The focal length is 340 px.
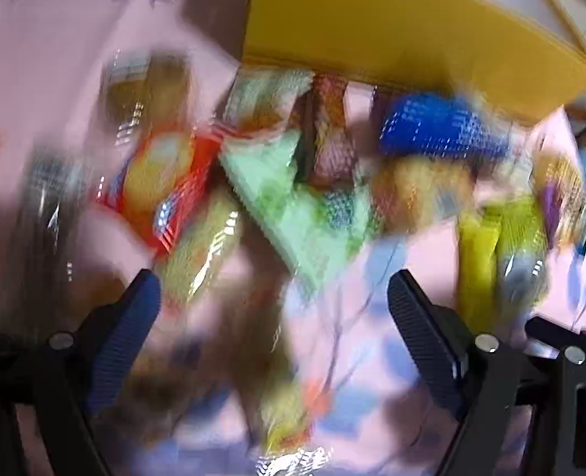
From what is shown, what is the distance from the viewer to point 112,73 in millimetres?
182

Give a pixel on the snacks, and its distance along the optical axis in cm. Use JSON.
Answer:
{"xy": [318, 173], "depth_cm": 17.7}

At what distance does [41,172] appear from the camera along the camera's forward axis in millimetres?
155

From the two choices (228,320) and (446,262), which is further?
(446,262)

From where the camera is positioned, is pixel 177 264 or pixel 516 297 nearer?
pixel 177 264

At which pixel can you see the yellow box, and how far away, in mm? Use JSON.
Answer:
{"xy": [385, 11], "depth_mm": 179}

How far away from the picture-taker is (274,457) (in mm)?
176

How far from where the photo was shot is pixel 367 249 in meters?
0.224

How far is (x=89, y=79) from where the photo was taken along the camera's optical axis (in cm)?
20.5

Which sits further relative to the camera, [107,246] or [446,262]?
[446,262]

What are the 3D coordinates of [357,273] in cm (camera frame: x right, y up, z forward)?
(4.2, -2.3, 21.8)

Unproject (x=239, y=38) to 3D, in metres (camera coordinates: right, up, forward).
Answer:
(-0.043, 0.162, 0.245)

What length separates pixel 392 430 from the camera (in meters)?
0.196

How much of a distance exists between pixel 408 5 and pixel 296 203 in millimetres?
145

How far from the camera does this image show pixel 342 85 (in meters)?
0.235

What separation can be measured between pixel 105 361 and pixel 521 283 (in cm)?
28.0

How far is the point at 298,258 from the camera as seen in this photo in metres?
0.171

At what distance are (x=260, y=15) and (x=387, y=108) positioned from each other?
5.08 inches

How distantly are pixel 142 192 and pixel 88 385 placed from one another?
5.16 inches
